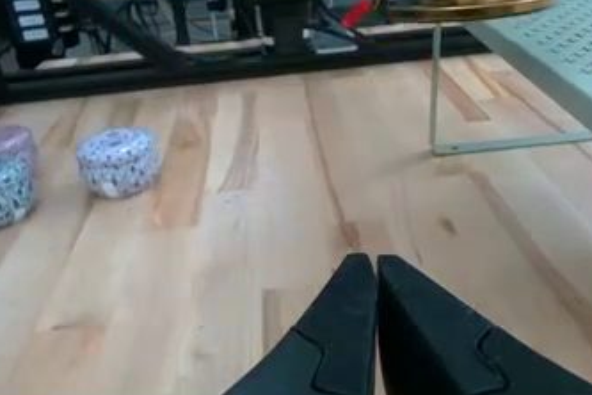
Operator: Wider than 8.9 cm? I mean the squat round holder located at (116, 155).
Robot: No
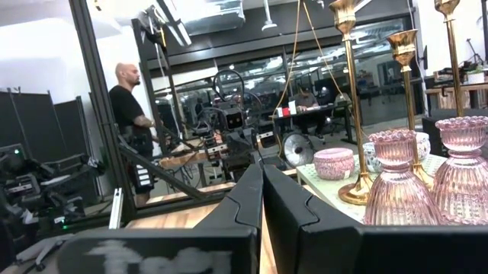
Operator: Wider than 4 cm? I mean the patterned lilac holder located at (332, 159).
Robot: Yes
